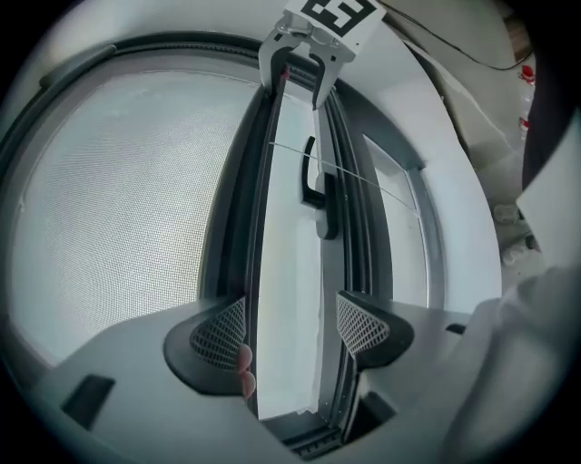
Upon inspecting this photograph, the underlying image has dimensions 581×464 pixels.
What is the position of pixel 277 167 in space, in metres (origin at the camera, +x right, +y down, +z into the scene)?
(-0.023, -0.109, 0.223)

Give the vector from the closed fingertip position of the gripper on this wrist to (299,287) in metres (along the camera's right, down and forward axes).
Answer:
(0.004, 0.029, 0.077)

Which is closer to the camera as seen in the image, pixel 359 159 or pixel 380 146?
pixel 359 159

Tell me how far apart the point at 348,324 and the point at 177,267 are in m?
0.188

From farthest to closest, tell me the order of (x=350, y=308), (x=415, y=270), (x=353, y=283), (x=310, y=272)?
(x=415, y=270)
(x=310, y=272)
(x=353, y=283)
(x=350, y=308)

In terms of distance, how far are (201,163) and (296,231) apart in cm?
17.8

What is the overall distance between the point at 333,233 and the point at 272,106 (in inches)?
8.36

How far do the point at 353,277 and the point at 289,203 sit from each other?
144 millimetres

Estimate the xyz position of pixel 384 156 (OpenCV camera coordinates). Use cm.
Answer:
(45.7, -36.2, 54.6)

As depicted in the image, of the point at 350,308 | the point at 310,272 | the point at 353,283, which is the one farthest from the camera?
the point at 310,272

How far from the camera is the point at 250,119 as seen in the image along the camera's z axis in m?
0.143

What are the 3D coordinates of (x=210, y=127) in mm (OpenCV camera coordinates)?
(-144, -184, 190)

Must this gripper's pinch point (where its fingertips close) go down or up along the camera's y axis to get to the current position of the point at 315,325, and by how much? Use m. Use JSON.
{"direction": "down", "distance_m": 0.093}

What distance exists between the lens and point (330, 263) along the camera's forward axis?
0.199m

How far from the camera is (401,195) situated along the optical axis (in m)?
0.534

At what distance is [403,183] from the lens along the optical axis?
583 mm

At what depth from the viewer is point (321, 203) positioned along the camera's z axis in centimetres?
20.5

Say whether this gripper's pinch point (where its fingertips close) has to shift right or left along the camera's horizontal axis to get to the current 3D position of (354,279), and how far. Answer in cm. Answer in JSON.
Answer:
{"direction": "right", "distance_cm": 7.6}

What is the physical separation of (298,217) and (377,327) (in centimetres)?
17.3

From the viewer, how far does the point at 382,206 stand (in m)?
0.233

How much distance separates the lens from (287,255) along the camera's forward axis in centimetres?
19.2

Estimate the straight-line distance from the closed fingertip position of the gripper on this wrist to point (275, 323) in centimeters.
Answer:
9.2

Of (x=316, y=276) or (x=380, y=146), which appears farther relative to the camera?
(x=380, y=146)

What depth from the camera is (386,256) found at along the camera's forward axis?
0.195m

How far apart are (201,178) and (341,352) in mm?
317

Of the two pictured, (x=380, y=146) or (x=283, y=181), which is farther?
(x=380, y=146)

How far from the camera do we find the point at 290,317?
172 millimetres
